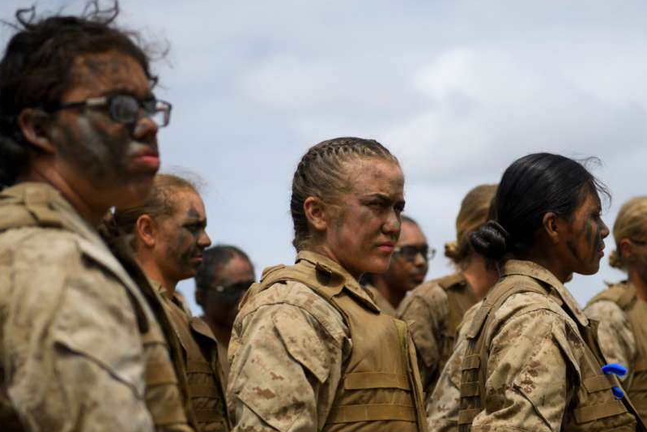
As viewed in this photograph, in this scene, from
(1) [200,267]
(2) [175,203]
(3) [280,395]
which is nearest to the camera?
(3) [280,395]

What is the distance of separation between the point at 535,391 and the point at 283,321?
1169 millimetres

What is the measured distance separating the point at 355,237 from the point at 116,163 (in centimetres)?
179

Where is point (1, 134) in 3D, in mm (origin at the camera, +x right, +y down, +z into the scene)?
(-950, -238, 3183)

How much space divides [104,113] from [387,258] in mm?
1956

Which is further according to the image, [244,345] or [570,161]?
[570,161]

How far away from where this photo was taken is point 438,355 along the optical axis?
8.52m

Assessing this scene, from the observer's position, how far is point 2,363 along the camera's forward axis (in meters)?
2.74

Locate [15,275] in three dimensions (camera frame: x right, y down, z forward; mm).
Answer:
(-779, 153, 2715)

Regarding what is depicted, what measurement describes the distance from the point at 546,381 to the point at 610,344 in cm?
269

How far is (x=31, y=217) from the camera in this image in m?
2.86

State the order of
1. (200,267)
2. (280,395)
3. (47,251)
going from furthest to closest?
(200,267)
(280,395)
(47,251)

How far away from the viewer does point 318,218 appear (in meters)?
4.77

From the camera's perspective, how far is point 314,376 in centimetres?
406

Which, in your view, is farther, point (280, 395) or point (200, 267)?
point (200, 267)

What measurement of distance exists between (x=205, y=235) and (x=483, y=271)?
96.4 inches

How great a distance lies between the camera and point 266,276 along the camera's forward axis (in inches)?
182

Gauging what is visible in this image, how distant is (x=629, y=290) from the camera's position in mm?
7442

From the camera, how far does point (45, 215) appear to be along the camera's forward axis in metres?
2.85

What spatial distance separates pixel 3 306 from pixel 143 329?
0.40 m

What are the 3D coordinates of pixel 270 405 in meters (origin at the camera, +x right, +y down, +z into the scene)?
(-0.20, 0.71, 3.96)

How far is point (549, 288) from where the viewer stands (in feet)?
16.6
